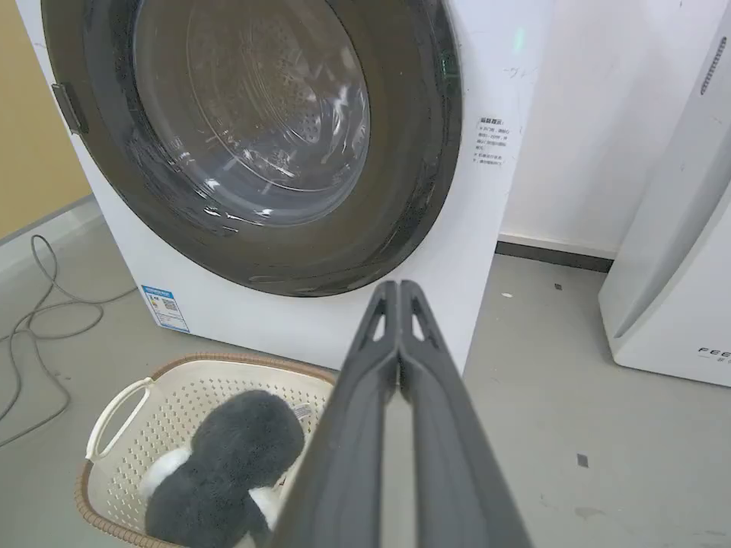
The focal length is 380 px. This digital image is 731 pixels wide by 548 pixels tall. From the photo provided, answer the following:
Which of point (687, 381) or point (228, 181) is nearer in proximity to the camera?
point (228, 181)

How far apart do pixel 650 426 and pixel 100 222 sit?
4.829ft

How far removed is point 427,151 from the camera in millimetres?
355

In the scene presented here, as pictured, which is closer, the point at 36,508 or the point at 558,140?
the point at 36,508

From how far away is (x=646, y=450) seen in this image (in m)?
0.574

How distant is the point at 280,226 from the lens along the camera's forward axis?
510mm

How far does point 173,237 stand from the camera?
1.804 ft

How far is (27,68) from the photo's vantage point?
2.980ft

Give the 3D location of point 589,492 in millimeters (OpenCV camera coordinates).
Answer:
(336, 328, 533)

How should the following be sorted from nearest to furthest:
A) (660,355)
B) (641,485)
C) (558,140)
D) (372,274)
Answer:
(372,274)
(641,485)
(660,355)
(558,140)

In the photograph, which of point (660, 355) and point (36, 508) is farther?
point (660, 355)

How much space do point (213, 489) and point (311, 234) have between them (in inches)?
12.81

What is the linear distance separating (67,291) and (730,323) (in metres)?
1.350

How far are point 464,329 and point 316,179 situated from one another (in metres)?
0.292

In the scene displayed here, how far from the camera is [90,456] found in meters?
0.443

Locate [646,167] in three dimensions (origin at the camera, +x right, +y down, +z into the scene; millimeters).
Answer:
(605, -229, 755)

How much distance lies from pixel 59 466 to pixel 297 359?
0.388 meters

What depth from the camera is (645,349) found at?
650 millimetres

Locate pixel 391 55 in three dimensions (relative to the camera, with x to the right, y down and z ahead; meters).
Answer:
(0.023, -0.192, 0.325)

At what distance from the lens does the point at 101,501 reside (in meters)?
0.434

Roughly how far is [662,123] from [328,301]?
0.752m

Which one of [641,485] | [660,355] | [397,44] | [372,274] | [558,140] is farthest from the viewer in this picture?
[558,140]

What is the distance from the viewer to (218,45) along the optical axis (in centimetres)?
44.0
